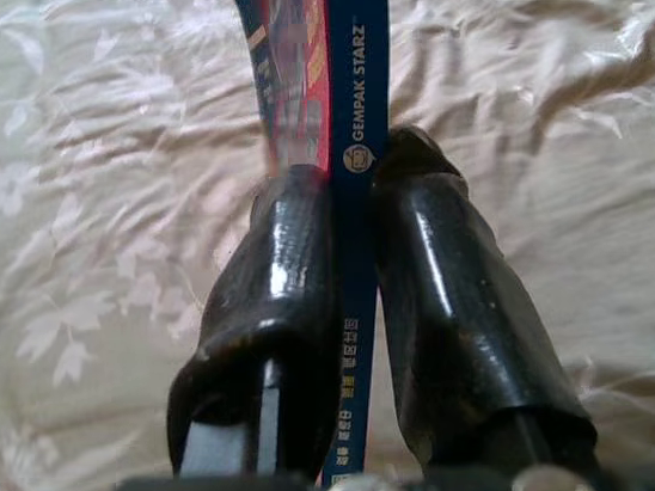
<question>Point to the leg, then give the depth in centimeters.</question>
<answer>not visible</answer>
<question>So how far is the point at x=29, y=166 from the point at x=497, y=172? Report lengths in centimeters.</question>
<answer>~42.3 cm</answer>
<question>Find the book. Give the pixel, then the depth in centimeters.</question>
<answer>x=355, y=90, 7.4 cm</answer>
